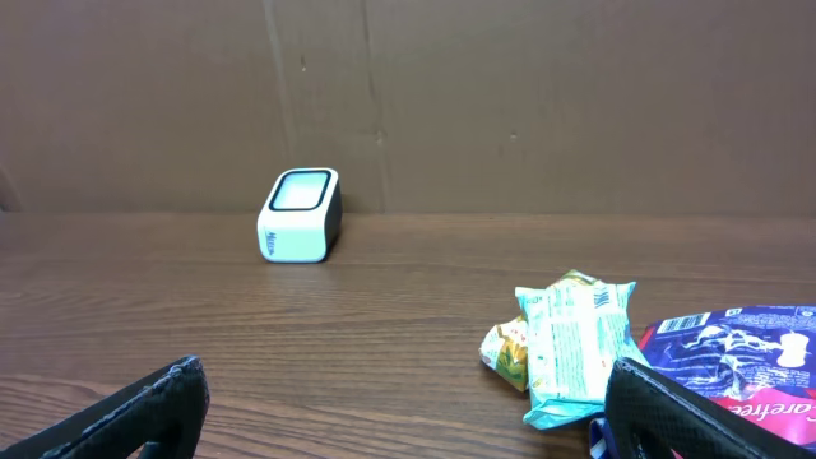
Operator: Please say whether the white barcode scanner appears left or right of the teal packet in the photo.
Robot: left
Operator: The teal packet is staying where it is; to get the white barcode scanner there, must it go farther from the camera or closer to it?
Robot: closer
Operator: Quick check: is the white barcode scanner less than 2.7 in wide? Reply YES or NO.
Robot: NO
